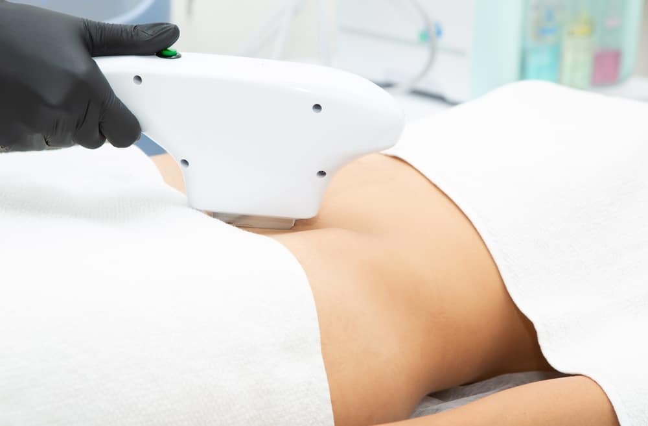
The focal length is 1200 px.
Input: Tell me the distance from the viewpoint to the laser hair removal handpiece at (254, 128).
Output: approx. 2.9 ft
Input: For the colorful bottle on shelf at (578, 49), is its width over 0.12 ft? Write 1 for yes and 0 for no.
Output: 1
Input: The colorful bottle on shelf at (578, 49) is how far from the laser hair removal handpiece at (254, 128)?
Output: approx. 3.5 ft
